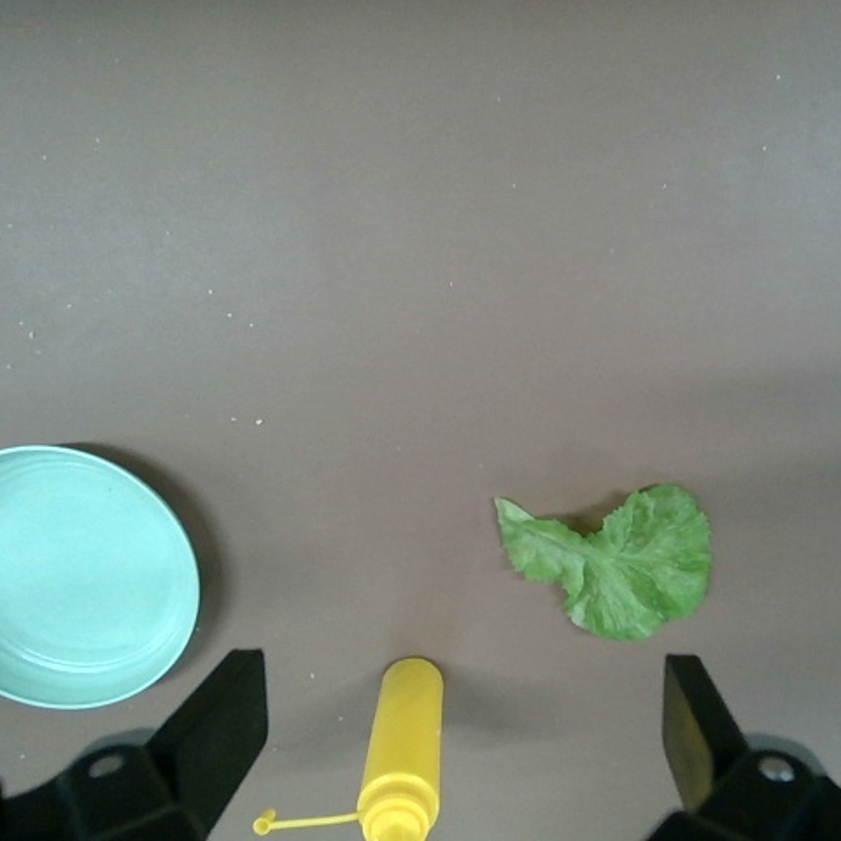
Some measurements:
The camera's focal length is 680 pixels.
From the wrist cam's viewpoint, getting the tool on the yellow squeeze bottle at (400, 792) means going down.
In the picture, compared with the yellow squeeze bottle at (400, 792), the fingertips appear higher.
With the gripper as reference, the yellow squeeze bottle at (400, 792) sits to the left.
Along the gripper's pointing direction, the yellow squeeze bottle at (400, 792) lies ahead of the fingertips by 8 inches.
